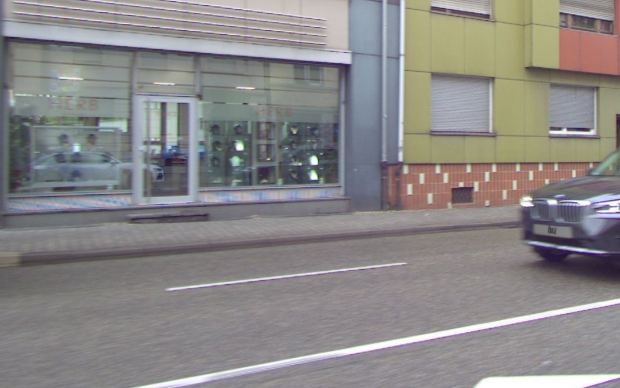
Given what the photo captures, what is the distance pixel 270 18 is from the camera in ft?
41.2

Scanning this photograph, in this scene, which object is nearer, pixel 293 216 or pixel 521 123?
pixel 293 216

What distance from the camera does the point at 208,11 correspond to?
39.6 ft

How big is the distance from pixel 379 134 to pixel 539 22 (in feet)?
19.5

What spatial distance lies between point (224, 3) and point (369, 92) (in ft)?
12.6

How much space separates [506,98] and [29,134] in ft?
37.3

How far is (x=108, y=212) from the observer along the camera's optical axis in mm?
11737

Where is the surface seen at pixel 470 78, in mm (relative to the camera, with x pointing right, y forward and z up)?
(4342, 14885, 2996)

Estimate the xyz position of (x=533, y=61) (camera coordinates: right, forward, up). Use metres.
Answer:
(6.29, 15.12, 3.56)

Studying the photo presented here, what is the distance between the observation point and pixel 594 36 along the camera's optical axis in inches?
630

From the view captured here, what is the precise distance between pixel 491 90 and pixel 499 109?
56 cm

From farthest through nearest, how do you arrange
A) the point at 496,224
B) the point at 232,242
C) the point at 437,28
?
the point at 437,28 → the point at 496,224 → the point at 232,242

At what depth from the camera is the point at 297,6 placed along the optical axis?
41.9ft

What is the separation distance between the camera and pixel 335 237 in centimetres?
1043

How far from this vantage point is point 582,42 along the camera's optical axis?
51.8 feet

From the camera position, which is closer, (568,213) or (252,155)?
(568,213)

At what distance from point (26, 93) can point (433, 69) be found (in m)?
9.04

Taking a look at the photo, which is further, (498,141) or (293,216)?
(498,141)

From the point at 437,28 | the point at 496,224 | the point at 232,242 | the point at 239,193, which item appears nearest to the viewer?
the point at 232,242

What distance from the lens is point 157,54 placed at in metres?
12.1

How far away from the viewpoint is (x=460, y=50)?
14.5 meters

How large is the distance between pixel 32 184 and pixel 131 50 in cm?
304

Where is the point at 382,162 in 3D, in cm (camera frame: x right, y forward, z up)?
(177, 1374, 74)
